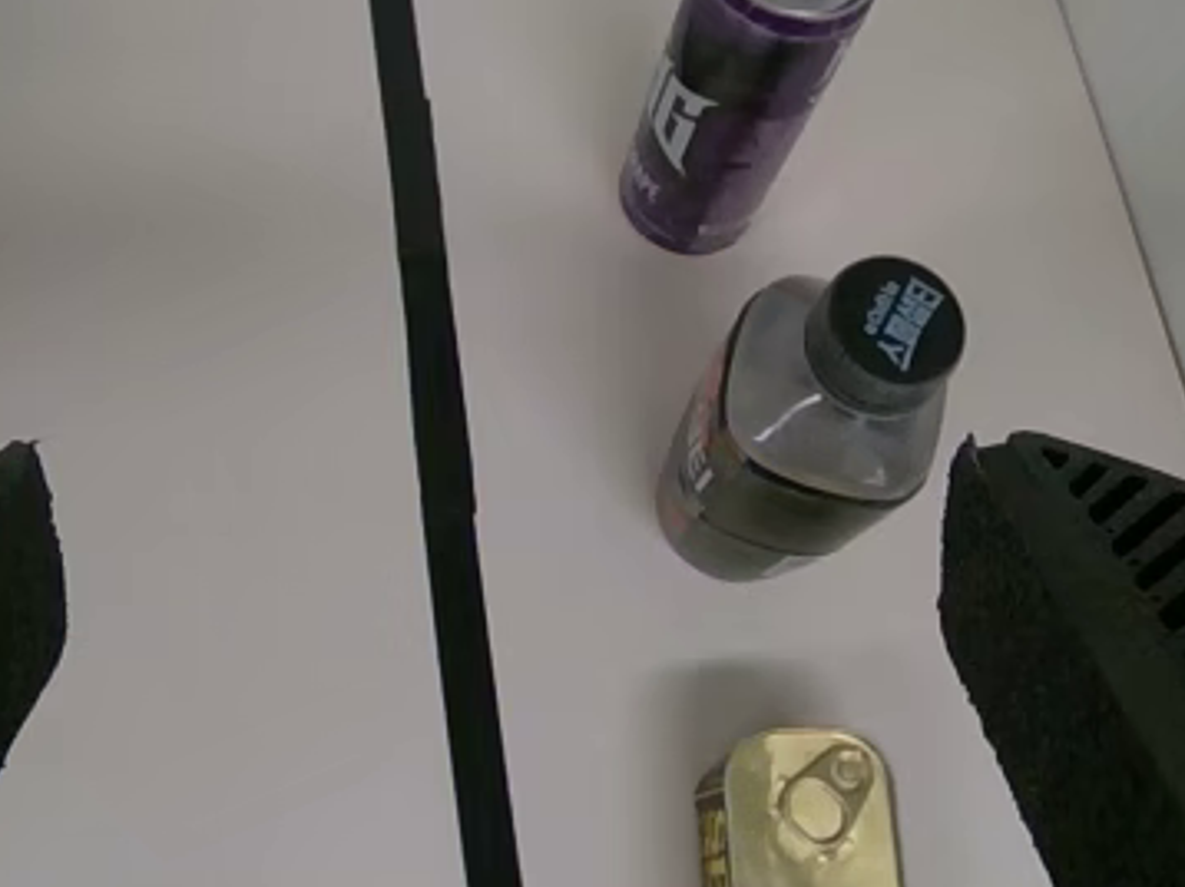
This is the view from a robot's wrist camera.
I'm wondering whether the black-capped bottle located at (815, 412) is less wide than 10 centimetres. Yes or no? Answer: Yes
